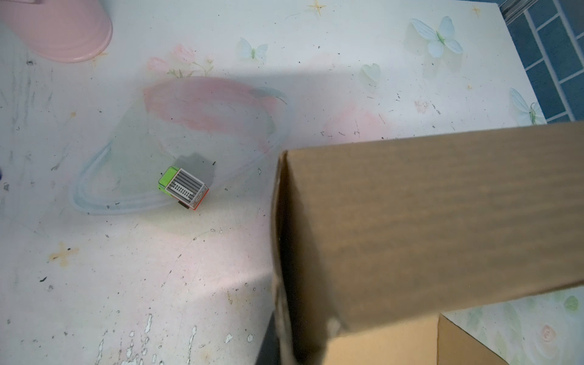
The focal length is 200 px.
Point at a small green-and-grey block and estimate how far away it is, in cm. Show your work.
Pixel: (183, 188)
Endpoints: (175, 198), (191, 174)
Size in the image = sqrt((191 - 175)^2 + (198 - 174)^2) = 29 px
True size ≈ 2.8 cm
Depth = focal length * true size / size in the image = 200 * 2.8 / 29 = 19.3 cm
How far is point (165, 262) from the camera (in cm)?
22.6
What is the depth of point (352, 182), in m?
0.064
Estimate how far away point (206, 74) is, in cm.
27.8
